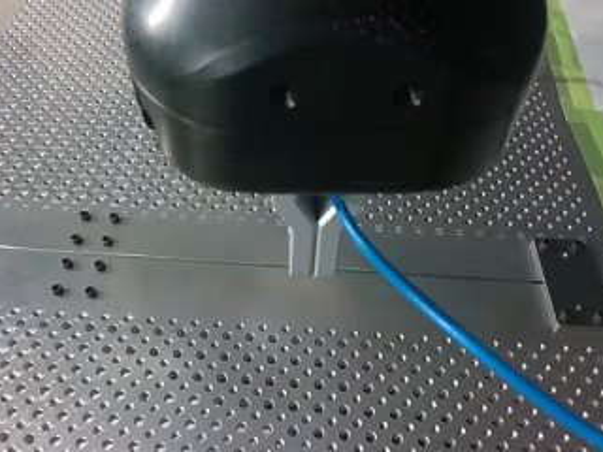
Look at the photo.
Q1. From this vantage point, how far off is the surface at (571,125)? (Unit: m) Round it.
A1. 0.70 m.

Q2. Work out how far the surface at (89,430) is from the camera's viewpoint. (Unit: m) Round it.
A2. 0.43 m.

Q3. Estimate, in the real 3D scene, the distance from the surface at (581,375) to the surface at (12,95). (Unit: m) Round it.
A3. 0.68 m.

